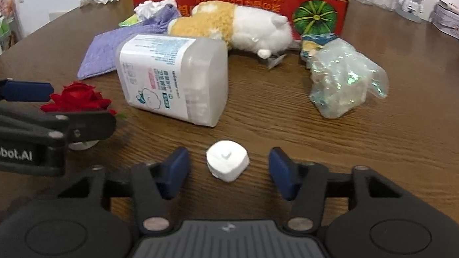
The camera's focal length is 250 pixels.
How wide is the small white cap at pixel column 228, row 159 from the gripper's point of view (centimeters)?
2.9

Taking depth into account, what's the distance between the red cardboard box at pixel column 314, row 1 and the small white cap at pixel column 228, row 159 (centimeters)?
22.7

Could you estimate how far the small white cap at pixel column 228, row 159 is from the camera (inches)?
6.5

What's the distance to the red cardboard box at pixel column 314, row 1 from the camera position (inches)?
11.1

